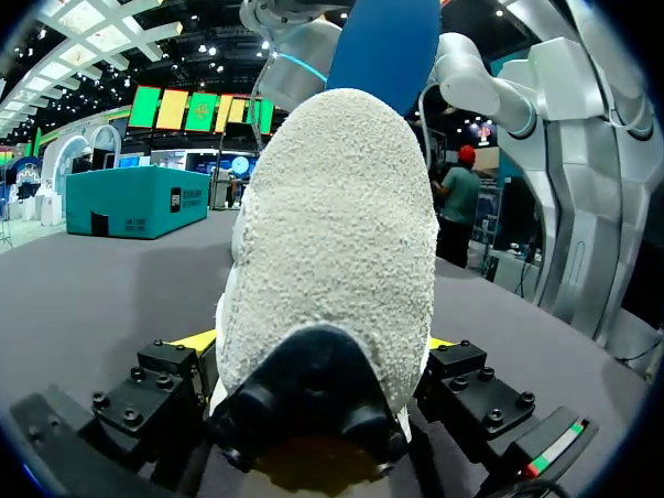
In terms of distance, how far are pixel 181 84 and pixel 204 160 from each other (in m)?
2.15

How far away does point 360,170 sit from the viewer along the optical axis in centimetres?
6.1

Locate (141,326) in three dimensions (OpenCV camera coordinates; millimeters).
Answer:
(-140, 58, 122)

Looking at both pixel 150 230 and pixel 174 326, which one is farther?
pixel 150 230

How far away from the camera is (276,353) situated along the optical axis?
4.9 centimetres

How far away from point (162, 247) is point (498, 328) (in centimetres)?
47.9

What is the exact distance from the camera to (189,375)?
0.06 m

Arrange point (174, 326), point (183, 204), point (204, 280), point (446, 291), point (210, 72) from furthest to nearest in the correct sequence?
point (210, 72)
point (183, 204)
point (446, 291)
point (204, 280)
point (174, 326)

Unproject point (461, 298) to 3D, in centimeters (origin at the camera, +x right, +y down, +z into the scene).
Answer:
(17.2, 6.4, 26.9)

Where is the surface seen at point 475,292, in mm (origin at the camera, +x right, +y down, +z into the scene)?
(212, 64, 294)

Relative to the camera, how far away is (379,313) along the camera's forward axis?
0.179 ft

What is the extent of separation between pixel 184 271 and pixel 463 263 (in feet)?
9.21

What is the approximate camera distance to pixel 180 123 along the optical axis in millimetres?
3958

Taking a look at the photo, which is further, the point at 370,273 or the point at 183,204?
the point at 183,204

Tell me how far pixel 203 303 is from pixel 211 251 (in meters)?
0.18

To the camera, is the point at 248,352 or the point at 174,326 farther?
the point at 174,326

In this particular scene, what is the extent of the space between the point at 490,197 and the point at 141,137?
6.62 metres

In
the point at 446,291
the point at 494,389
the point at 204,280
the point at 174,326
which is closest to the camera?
the point at 494,389

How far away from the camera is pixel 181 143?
4172 mm

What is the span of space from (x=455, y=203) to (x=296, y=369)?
2.56m

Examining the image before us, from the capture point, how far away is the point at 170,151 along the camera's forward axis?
411.4cm

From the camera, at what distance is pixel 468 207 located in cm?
214.3

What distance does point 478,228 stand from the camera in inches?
85.45
